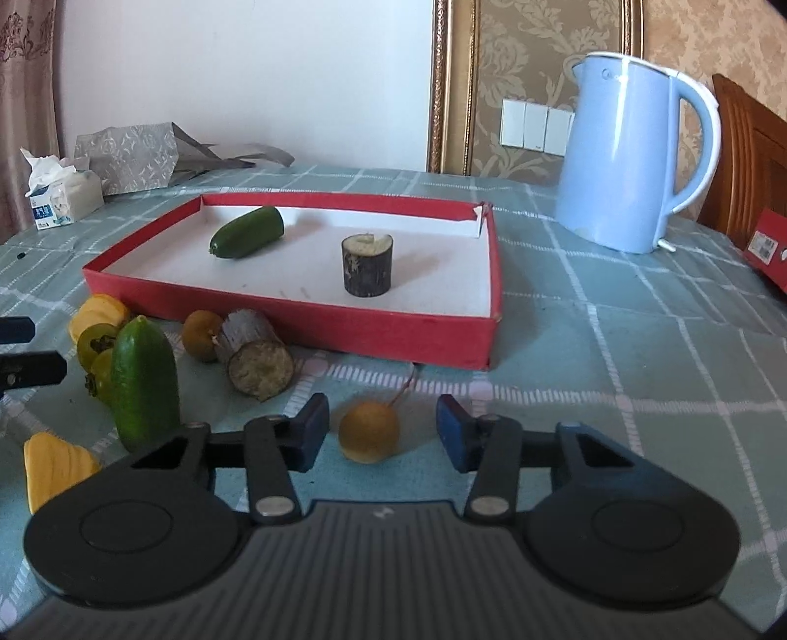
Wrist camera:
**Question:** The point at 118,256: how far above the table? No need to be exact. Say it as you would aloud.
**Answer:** Two centimetres.

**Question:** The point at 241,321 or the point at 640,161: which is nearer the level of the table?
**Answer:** The point at 241,321.

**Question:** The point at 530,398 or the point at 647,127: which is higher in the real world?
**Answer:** The point at 647,127.

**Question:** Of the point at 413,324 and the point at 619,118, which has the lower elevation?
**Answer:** The point at 413,324.

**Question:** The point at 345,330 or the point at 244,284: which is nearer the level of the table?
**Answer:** The point at 244,284.

